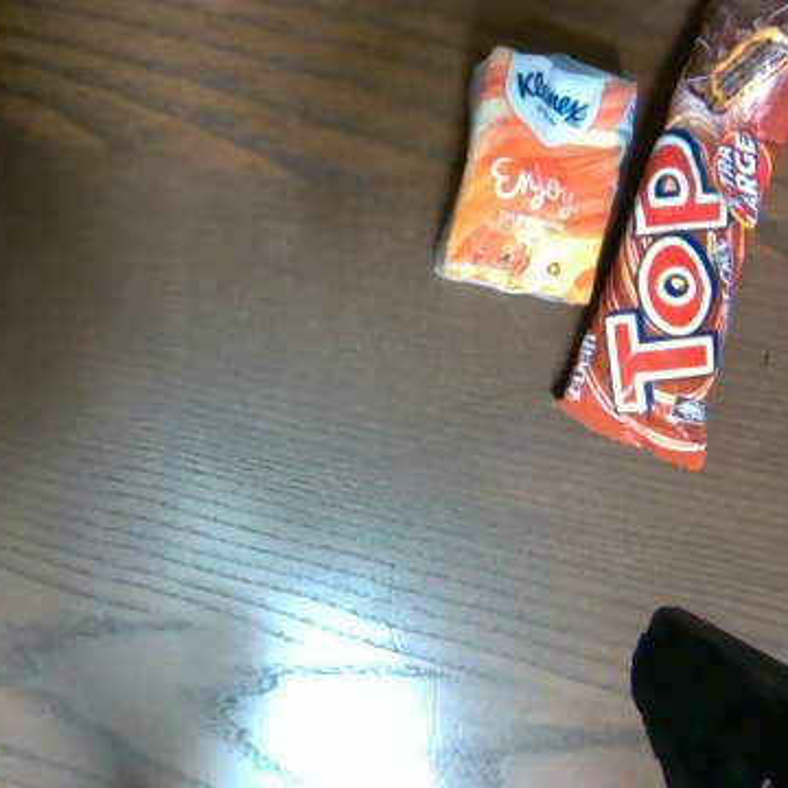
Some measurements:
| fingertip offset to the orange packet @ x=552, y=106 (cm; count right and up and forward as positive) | (8.4, 5.6, 17.3) |
